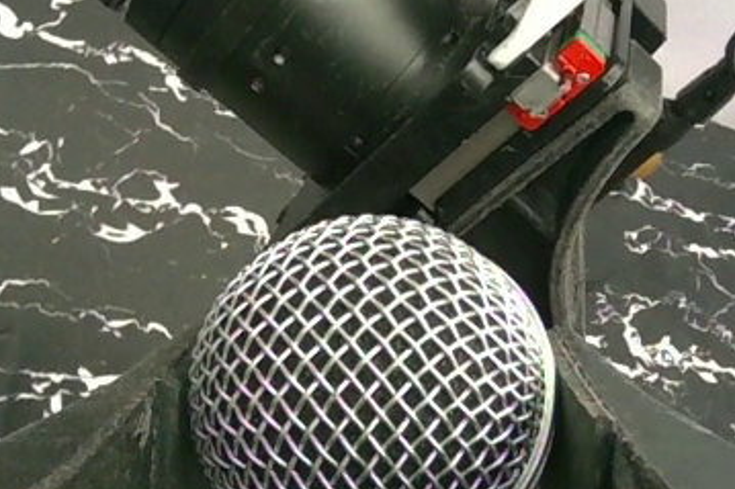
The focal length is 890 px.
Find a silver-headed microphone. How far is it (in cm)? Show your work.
Position in the image: (373, 352)
Endpoints: (190, 413), (550, 420)
Apparent size = sqrt((550 - 190)**2 + (420 - 413)**2) = 360 px
Real size ~ 4.7 cm
Depth = focal length * real size / apparent size = 890 * 4.7 / 360 = 11.6 cm
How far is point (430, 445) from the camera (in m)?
0.10
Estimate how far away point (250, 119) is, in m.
0.19
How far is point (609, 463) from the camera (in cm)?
10.3
